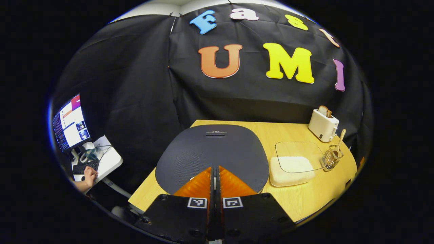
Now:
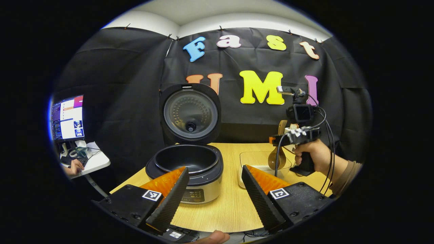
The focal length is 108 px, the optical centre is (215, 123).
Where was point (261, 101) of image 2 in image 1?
[289, 77]
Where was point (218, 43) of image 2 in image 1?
[231, 15]
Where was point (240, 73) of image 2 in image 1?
[264, 45]
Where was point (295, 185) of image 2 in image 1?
on the gripper
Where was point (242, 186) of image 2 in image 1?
[275, 184]
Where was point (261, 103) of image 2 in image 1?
[290, 80]
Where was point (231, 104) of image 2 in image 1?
[255, 78]
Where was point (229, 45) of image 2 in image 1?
[244, 17]
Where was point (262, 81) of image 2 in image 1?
[290, 56]
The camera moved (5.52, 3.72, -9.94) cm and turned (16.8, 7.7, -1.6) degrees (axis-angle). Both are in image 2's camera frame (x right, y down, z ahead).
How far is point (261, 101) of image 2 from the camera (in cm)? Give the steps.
In image 1: (289, 77)
Lens distortion: too large to triangulate
Estimated depth ~ 71.8 cm
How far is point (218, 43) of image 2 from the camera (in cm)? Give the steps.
In image 1: (231, 15)
Lens distortion: too large to triangulate
Estimated depth ~ 74.5 cm
